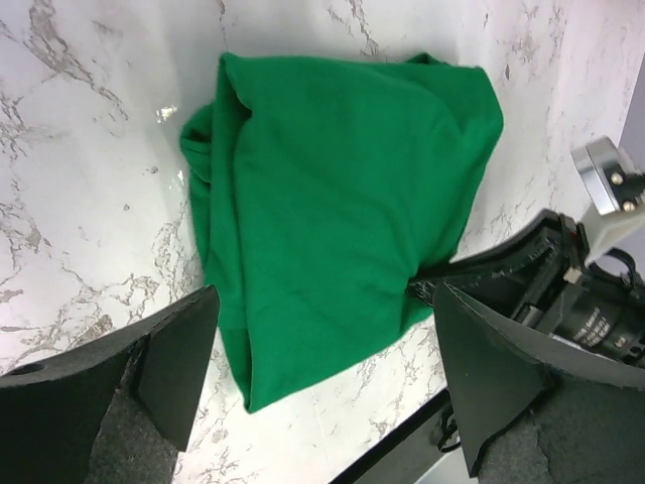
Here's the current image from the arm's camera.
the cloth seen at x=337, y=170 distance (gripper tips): 9.1 cm.
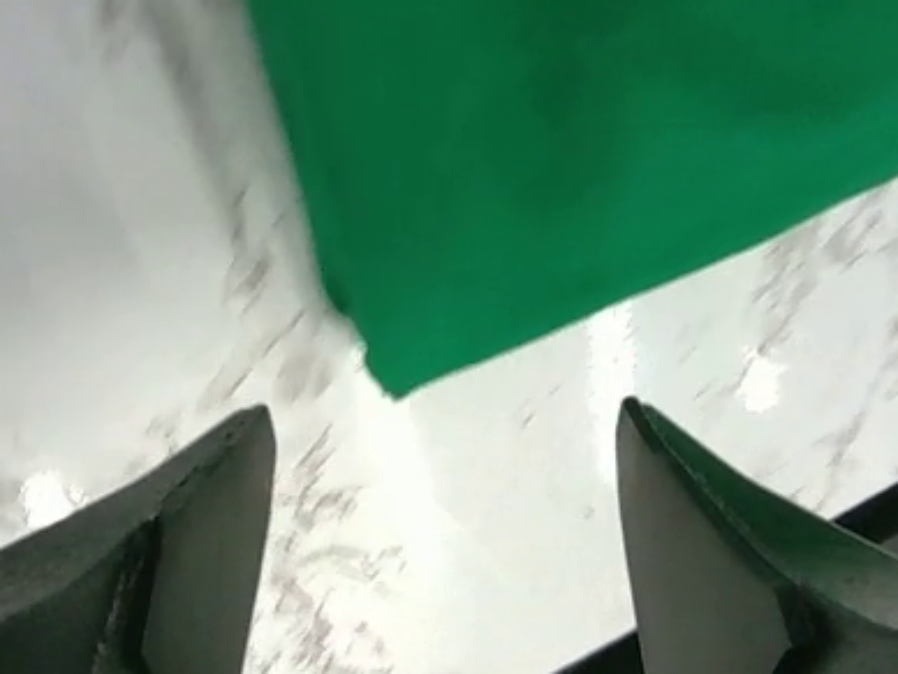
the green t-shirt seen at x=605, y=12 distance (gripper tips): 7.5 cm.
